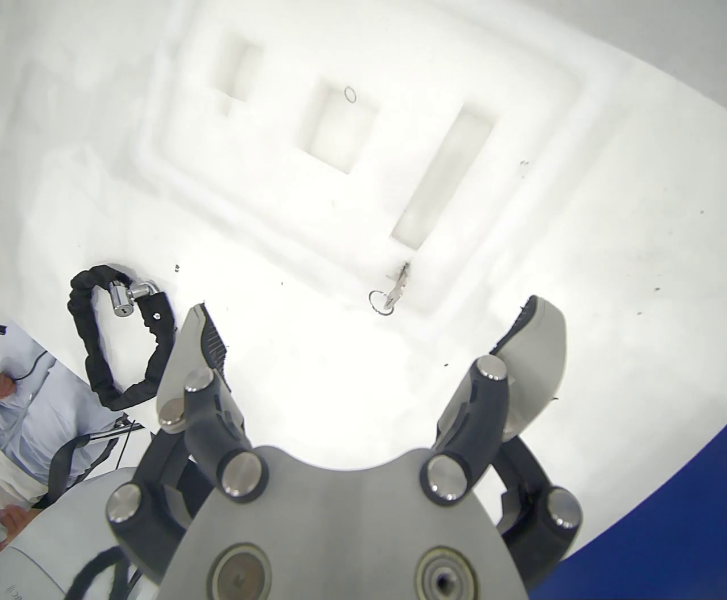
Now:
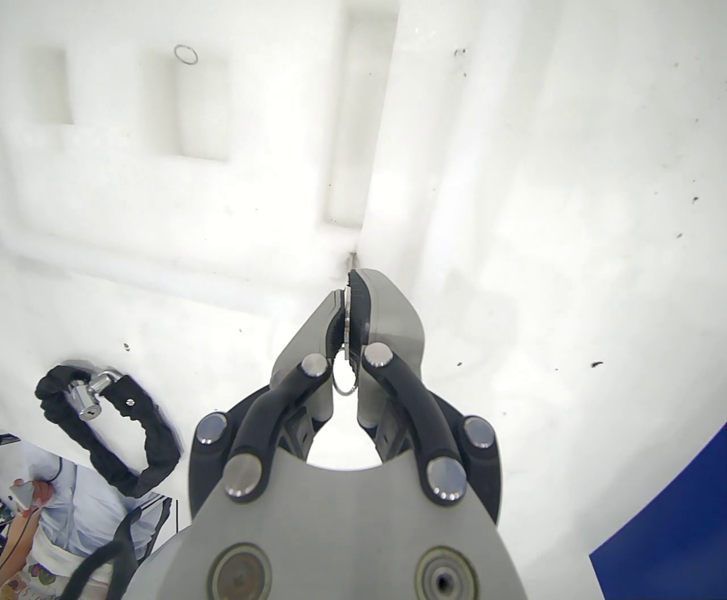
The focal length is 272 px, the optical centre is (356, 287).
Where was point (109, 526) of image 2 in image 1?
[54, 443]
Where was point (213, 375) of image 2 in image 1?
[241, 315]
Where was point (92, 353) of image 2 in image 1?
[141, 263]
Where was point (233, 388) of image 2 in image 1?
[252, 332]
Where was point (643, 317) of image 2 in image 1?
[601, 373]
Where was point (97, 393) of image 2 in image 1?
[134, 298]
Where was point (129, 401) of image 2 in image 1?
[156, 315]
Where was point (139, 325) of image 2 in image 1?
[198, 254]
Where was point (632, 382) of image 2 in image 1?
[581, 428]
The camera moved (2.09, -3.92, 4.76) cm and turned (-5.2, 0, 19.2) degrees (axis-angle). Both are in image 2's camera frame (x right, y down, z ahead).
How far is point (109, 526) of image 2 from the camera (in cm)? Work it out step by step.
Match in image 1: (54, 443)
Lens distortion: too large to triangulate
Estimated depth ≈ 58.9 cm
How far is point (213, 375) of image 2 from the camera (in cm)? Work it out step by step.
Match in image 1: (241, 315)
Lens distortion: small
Without the rotation = (241, 315) rotated by (5.2, 0, -19.2) degrees = (254, 326)
Parallax in y = 326 - 375 = -49 px
Pixels from centre = 326 - 287 = 39 px
Depth = (focal length × move down - pixels from centre × move ahead) / parallax = (272 × (-3.92) - 39 × 4.76) / (-49) = (-1066.24 - 185.64) / (-49) = -1251.88 / (-49) = 25.5 cm
